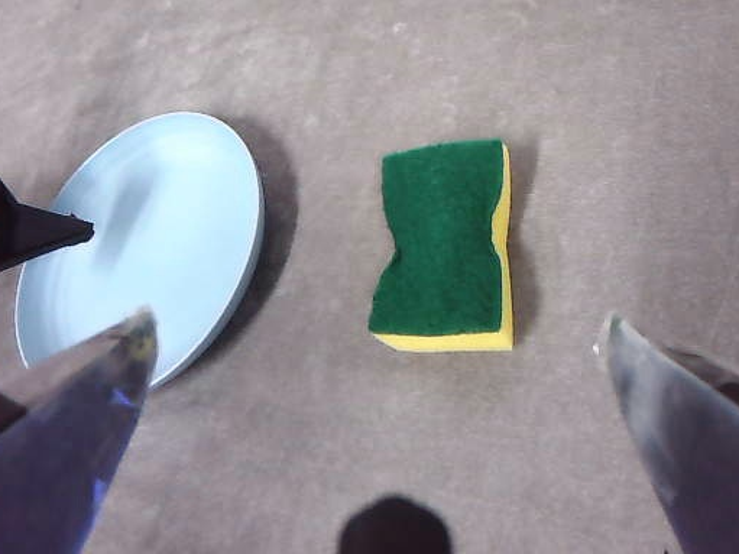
Query: The plate located at (x=148, y=249) within 20 cm of the fingers' ends? Reply YES or NO.
Result: NO
Query: After a 9 cm push forward along its pointing axis, is the end effector still shy of the sponge located at (x=444, y=246)? Reply YES or NO.
Result: YES
Query: which way to nudge the arm for the sponge located at (x=444, y=246), left or right
Result: right
